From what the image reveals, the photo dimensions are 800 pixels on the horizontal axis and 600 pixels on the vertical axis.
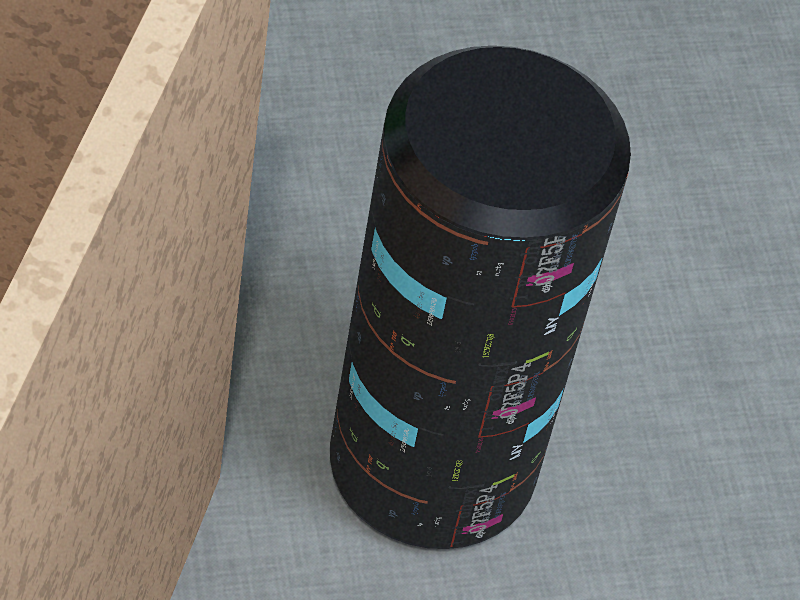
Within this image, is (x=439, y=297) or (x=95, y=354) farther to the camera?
(x=439, y=297)

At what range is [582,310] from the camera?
1.838 ft

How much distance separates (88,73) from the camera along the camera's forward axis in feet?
1.67

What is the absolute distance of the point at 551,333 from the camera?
1.818 ft

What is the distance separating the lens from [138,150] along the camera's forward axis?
0.41 metres

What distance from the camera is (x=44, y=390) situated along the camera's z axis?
393 millimetres

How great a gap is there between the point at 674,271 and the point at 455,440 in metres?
0.13

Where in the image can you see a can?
(473,290)

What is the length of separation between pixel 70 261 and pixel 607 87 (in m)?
0.35

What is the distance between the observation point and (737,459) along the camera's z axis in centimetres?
65.1

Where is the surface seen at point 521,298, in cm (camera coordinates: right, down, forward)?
(2.6, 0.0, 53.7)

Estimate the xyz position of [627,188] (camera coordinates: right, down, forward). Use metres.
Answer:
(0.063, -0.031, 0.701)

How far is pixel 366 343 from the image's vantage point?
0.57 metres

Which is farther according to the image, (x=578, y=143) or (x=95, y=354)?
(x=578, y=143)

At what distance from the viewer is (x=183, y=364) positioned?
51.9cm

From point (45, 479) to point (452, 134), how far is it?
0.486 ft

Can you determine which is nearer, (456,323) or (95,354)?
(95,354)

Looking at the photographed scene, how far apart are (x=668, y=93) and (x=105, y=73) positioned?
0.840 feet
